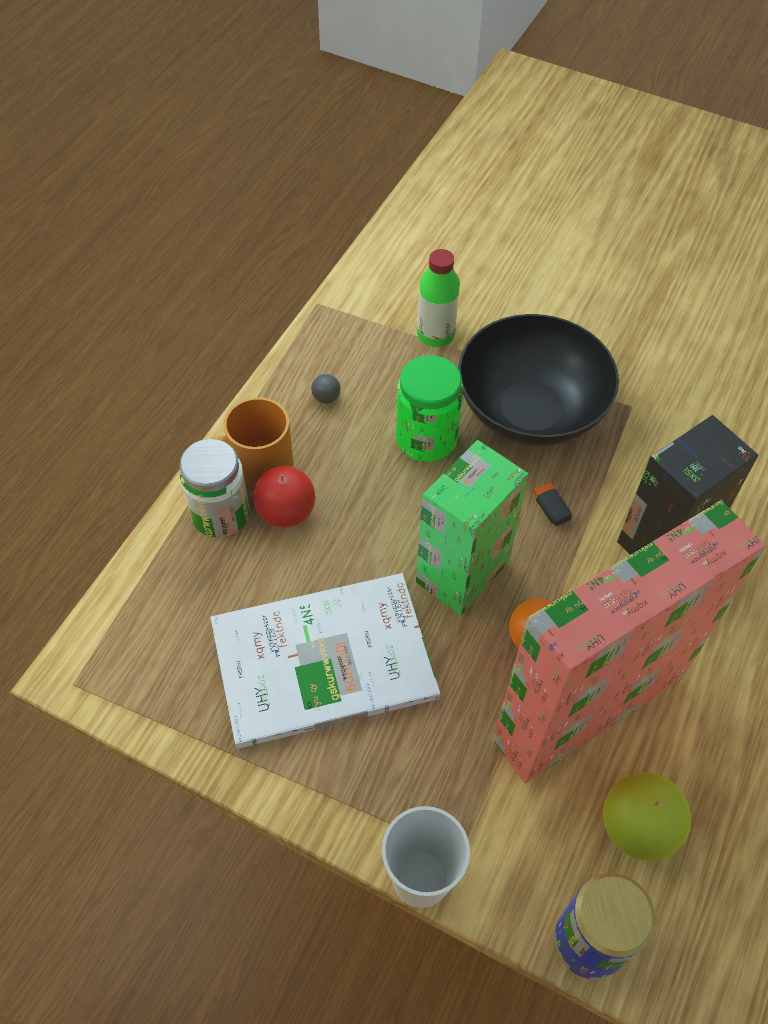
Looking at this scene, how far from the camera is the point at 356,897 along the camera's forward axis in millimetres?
1721

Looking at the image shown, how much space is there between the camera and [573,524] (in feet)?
3.90

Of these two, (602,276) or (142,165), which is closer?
(602,276)

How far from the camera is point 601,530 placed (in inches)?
46.70

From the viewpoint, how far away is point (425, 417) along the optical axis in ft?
3.79

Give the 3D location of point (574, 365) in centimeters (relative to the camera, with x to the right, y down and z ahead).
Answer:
(23.8, -18.3, 128.6)

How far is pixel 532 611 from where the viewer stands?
1065 millimetres

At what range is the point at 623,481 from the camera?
4.014 feet

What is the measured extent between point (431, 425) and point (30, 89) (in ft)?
7.49

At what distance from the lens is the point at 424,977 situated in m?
1.66

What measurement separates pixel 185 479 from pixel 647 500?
0.49 metres

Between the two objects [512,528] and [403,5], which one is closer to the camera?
[512,528]

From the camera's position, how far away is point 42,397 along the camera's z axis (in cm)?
229.0

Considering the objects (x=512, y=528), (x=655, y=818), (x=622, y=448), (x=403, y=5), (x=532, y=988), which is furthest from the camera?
(x=403, y=5)

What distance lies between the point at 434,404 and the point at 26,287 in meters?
1.67

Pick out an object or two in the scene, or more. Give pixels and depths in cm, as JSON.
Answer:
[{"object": "mug", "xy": [258, 431], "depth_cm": 122.7}, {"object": "can", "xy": [604, 926], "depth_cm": 83.7}]

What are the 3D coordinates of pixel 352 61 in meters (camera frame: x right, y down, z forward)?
(-0.091, -1.301, 2.970)

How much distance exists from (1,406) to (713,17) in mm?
2382
